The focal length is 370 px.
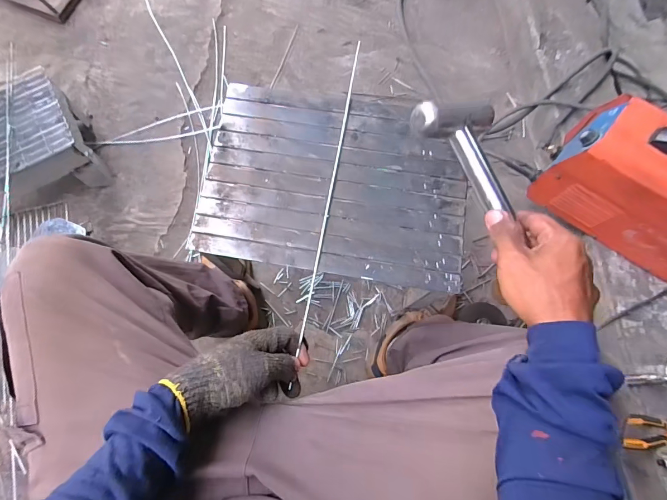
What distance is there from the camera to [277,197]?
48.9 centimetres

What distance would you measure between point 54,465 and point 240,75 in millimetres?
969

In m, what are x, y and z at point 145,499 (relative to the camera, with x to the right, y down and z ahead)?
(-0.152, 0.202, 0.279)

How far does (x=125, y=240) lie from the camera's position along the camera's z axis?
0.886 meters

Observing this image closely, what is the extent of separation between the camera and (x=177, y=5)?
1.080 m

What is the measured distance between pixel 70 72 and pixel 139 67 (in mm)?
188

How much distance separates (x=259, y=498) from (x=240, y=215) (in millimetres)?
324

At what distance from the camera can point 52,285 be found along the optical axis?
367 mm

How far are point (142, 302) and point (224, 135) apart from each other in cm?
25.0

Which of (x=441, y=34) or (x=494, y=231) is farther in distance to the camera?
(x=441, y=34)

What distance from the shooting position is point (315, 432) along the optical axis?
0.364m

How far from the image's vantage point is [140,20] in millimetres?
1064

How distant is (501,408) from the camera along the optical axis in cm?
32.9

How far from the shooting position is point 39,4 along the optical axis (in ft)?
3.446

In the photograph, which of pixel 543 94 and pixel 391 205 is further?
pixel 543 94

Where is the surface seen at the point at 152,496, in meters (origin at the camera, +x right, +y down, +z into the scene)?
(-0.149, 0.203, 0.284)

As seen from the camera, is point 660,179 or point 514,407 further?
point 660,179

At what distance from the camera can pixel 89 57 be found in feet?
3.363

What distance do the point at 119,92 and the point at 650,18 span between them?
1.804m

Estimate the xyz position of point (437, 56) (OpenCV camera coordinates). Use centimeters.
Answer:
(26.9, -51.0, 102.7)

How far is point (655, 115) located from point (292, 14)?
0.888 metres

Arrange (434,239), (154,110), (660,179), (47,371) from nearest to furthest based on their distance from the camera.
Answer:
1. (47,371)
2. (434,239)
3. (660,179)
4. (154,110)

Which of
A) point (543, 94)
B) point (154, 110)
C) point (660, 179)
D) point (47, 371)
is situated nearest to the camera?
point (47, 371)
